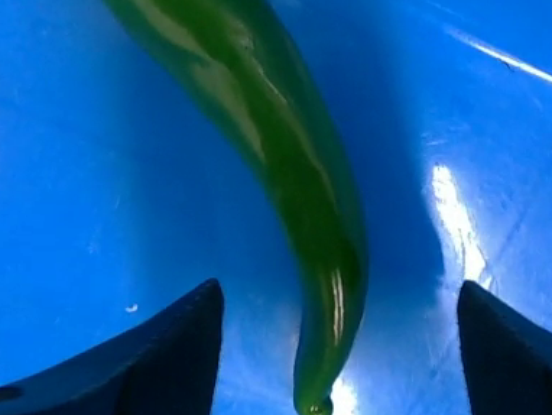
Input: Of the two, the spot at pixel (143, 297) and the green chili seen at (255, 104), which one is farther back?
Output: The spot at pixel (143, 297) is the farther one.
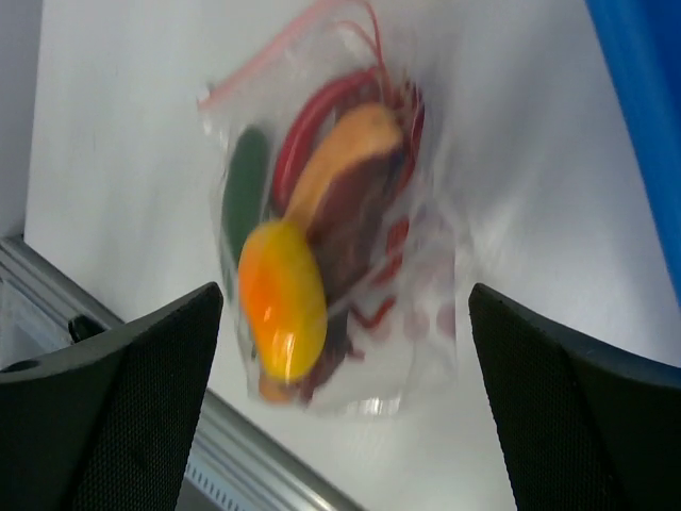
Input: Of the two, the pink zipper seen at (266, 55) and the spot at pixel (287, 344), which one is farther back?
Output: The pink zipper seen at (266, 55) is the farther one.
